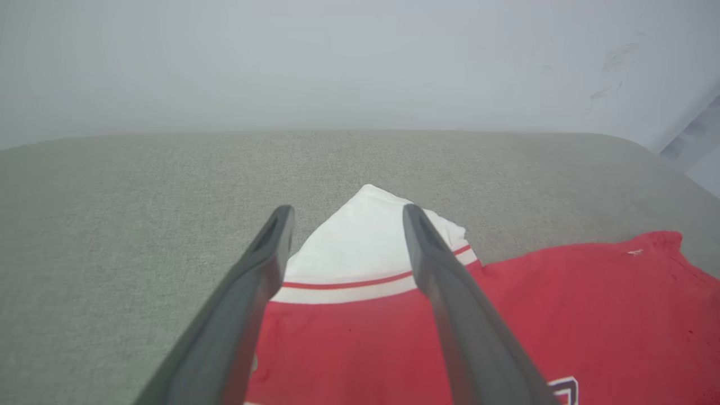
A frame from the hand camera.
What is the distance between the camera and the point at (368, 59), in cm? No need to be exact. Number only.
49
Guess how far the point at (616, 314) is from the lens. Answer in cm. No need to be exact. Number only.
23
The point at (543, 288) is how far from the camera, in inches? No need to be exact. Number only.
9
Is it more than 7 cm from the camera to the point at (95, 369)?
Yes.
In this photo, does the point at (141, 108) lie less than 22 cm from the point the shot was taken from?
No.
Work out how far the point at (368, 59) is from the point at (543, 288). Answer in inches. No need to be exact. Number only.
17
